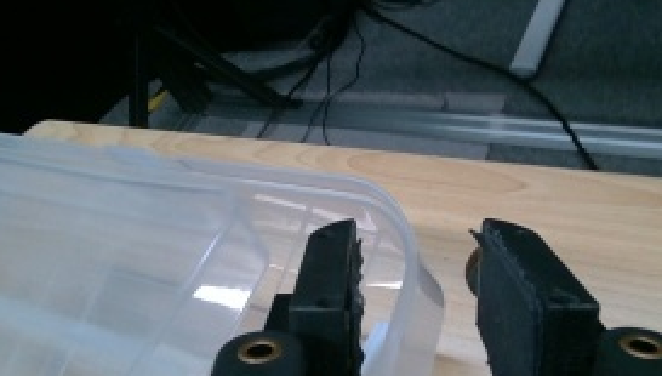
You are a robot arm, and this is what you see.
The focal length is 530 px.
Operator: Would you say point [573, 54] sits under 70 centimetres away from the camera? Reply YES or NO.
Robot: NO
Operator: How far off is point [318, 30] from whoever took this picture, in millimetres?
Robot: The camera is 1692 millimetres from point [318, 30].
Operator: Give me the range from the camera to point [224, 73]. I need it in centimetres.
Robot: The camera is 154.7 centimetres from point [224, 73].
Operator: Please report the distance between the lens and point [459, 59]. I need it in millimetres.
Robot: Around 1471 millimetres.
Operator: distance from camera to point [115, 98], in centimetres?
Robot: It's 159.1 centimetres away.
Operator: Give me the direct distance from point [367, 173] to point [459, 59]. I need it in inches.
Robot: I'd say 46.1 inches.
